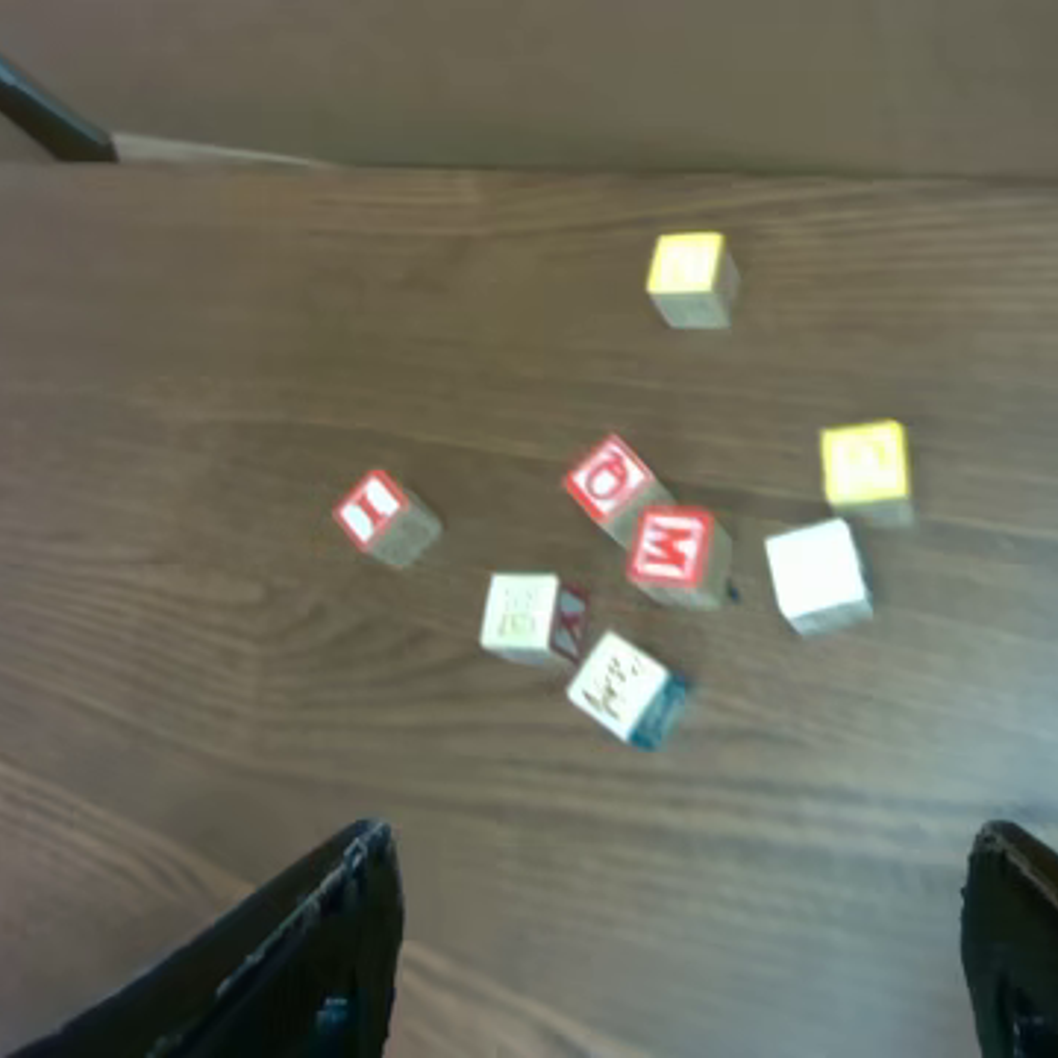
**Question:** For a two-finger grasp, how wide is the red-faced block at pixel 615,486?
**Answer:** Approx. 3.4 cm

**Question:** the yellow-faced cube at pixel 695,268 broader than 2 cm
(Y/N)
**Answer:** Y

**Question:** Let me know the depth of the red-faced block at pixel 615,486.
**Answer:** Approx. 38.3 cm

